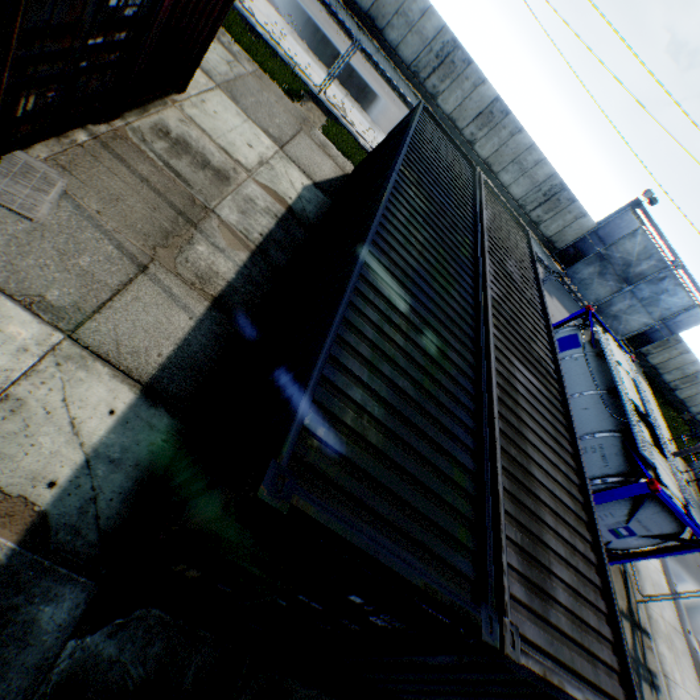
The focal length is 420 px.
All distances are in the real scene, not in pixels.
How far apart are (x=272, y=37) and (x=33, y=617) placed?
53.1 feet

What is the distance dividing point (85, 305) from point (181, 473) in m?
2.68

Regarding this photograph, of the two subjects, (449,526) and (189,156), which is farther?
(189,156)

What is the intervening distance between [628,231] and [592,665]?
30520 millimetres

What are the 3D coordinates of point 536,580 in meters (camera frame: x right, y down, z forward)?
(2.05, 2.51, 4.71)

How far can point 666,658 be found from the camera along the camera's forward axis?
1275cm

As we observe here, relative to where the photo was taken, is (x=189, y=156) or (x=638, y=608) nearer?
(x=189, y=156)

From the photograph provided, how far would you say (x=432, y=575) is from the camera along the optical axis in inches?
145

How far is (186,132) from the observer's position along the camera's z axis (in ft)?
28.7

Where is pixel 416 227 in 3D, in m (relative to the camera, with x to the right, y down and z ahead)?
(1.14, -2.09, 7.14)

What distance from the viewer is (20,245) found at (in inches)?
214

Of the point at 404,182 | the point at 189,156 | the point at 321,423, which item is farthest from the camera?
the point at 189,156

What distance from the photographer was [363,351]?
4.46 meters

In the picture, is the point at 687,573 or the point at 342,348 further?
the point at 687,573

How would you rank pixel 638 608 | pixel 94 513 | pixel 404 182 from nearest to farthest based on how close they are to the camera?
pixel 94 513
pixel 404 182
pixel 638 608

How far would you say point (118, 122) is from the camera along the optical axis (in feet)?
24.8

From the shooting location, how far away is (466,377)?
587 cm

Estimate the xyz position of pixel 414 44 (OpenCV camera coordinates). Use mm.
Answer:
(3724, -17734, 23853)

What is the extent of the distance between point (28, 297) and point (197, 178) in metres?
4.26

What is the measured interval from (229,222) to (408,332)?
4.99 m

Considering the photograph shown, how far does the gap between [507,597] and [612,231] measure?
31.0 m

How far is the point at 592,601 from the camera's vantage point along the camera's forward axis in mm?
5330

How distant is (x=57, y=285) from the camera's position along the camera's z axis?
5.53 metres
